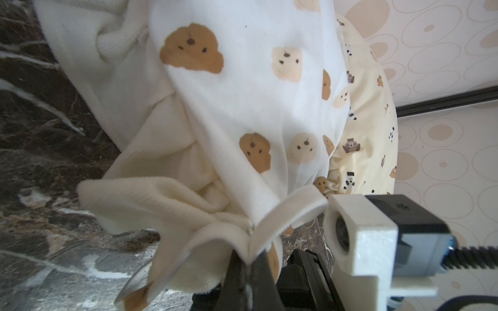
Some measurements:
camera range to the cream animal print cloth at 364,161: 32.4 cm
